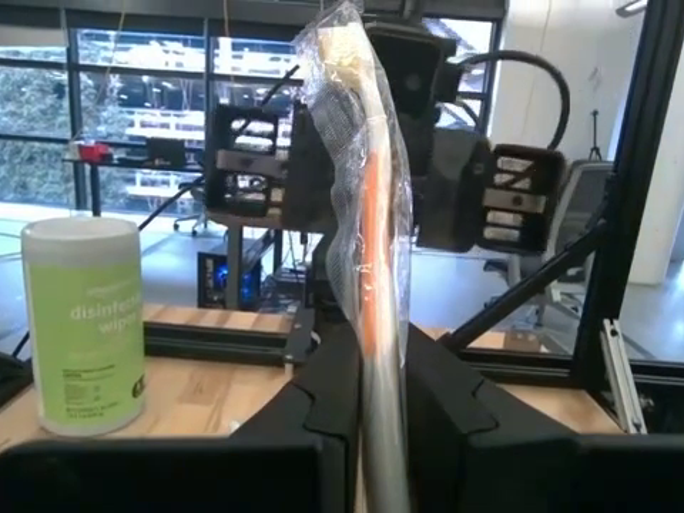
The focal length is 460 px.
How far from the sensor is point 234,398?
56.1 centimetres

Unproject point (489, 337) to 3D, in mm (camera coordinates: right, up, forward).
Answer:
(239, -131, 753)

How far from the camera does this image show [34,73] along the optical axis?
4279mm

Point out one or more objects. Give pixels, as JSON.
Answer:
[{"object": "clear wrapper", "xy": [365, 185]}]

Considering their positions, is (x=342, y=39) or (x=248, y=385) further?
(x=248, y=385)

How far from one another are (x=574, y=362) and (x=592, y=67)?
4.225m

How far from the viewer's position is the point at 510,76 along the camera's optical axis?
407.1 centimetres

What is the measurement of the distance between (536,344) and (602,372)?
0.380 feet

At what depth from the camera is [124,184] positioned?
13.669 ft

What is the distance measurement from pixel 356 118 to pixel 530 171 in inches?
5.98

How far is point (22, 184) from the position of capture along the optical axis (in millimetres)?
4462

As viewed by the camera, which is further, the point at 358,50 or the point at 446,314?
the point at 446,314

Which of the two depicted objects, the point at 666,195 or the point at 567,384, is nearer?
the point at 567,384

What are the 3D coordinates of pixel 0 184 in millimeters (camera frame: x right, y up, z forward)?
(-3381, 713, 4468)

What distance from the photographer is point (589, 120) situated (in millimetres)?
4107

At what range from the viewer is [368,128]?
0.118 metres

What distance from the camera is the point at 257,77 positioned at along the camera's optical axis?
13.909 feet

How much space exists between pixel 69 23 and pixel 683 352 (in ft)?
17.973
